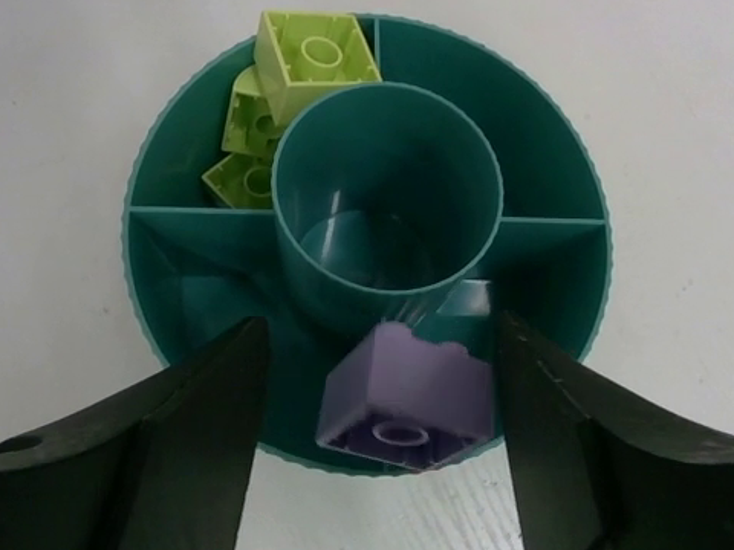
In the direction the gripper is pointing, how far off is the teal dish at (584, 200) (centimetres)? 5.9cm.
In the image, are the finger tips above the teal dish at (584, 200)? No.
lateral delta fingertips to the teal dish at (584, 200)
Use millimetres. Should be 66mm to the right.
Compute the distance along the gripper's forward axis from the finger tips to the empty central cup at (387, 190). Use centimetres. 7.8cm from the fingertips.
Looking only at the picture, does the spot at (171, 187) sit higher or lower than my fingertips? The spot at (171, 187) is higher in the picture.
